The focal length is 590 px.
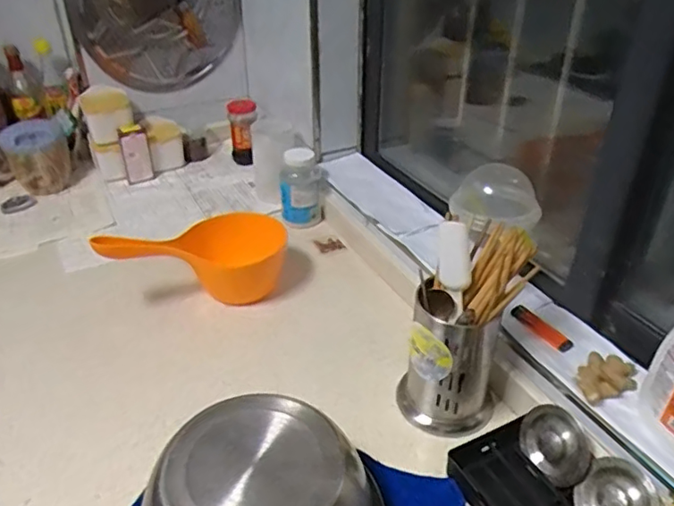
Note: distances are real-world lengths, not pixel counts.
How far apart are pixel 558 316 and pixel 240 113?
0.861 m

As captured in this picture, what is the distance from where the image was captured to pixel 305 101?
1.169 meters

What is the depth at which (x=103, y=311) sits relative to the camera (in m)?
0.951

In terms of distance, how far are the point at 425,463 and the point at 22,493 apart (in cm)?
46.2

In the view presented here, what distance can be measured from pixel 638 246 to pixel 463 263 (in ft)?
0.745

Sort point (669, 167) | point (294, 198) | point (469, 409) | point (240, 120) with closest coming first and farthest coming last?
point (669, 167), point (469, 409), point (294, 198), point (240, 120)

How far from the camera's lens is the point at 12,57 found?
1486 mm

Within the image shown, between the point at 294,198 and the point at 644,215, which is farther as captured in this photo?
the point at 294,198

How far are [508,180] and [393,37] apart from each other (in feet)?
1.496

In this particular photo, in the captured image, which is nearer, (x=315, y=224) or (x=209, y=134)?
(x=315, y=224)

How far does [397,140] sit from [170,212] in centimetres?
48.1

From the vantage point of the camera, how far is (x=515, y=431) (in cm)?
68.8

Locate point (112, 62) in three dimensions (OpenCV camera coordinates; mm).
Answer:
(-483, -410, 1259)

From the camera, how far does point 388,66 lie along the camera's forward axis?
109.9cm

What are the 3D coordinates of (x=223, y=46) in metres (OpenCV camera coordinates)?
(-0.270, -0.490, 1.386)

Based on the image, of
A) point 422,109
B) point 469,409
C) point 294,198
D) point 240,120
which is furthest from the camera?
point 240,120

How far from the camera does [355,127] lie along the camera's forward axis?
1187mm

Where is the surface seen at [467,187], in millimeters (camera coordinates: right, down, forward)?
(172, -87, 774)

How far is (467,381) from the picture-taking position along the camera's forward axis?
68.7cm

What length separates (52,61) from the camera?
66.36 inches

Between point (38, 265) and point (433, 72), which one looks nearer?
point (38, 265)

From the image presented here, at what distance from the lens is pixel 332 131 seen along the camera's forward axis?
3.909 ft

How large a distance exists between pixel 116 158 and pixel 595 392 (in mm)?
1071
